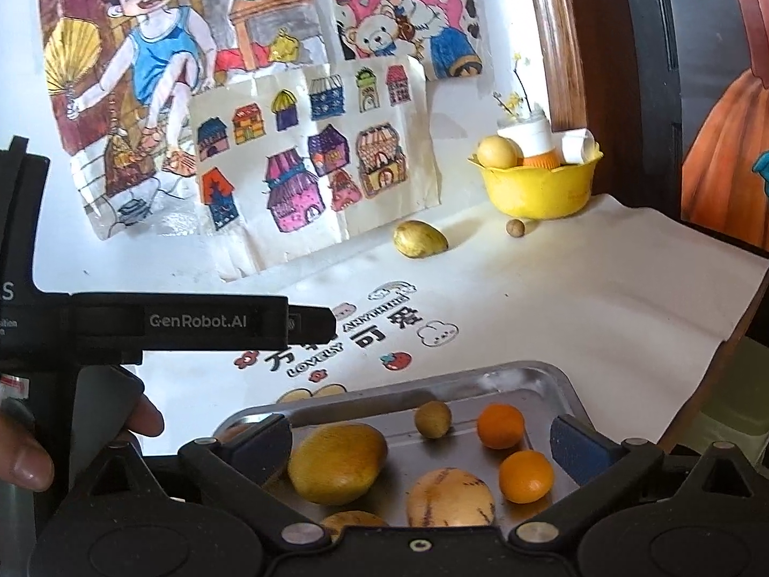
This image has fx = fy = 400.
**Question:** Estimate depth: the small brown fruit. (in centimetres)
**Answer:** 29.0

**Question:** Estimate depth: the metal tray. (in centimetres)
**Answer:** 31.1

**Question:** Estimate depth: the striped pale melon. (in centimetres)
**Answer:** 20.0

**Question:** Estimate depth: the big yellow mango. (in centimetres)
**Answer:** 24.2

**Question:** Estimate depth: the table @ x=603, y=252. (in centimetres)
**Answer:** 48.4

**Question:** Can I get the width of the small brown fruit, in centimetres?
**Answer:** 2.8

